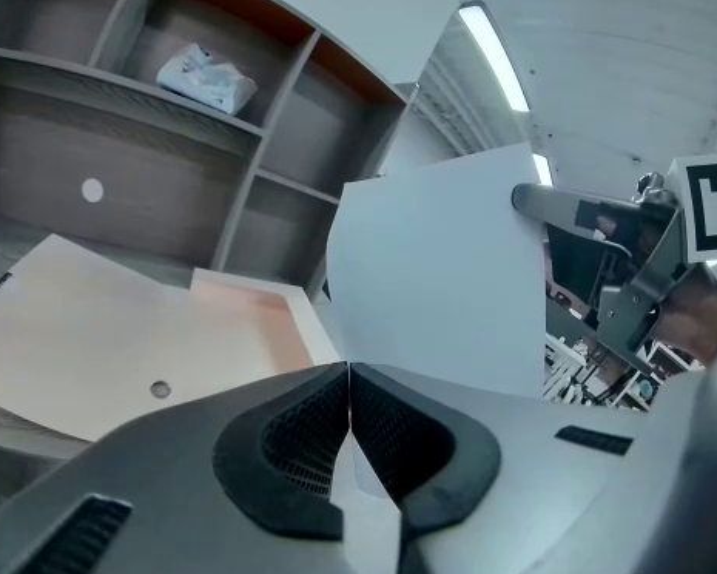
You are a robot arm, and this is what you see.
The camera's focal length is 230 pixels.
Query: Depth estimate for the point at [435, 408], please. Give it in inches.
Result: About 2.9 inches from the camera.
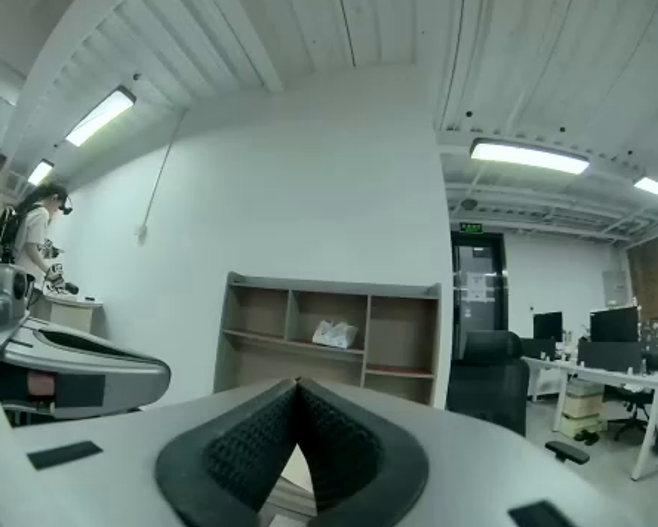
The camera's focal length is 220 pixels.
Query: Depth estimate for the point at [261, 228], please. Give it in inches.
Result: About 44.7 inches from the camera.
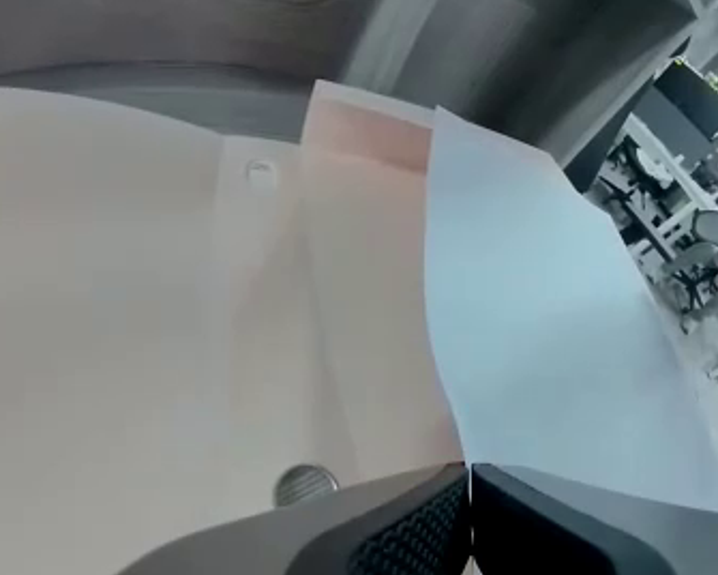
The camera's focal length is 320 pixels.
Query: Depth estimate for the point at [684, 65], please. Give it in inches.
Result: About 46.1 inches from the camera.
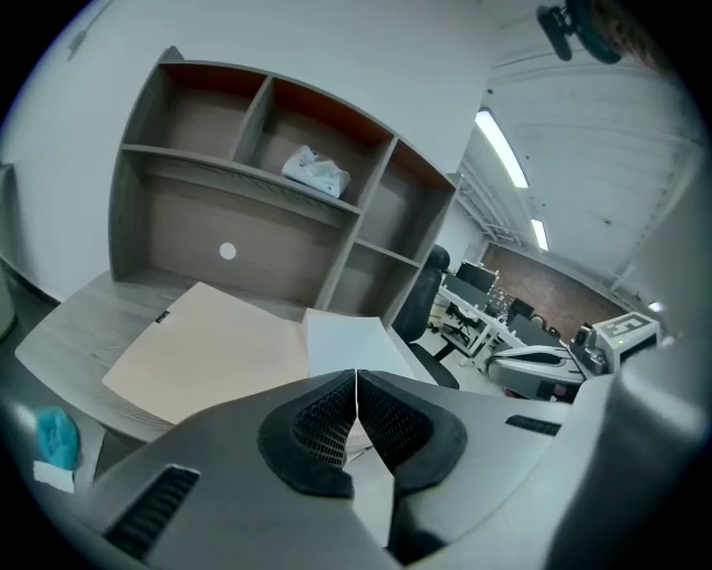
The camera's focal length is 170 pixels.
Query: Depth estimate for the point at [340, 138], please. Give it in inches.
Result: About 15.0 inches from the camera.
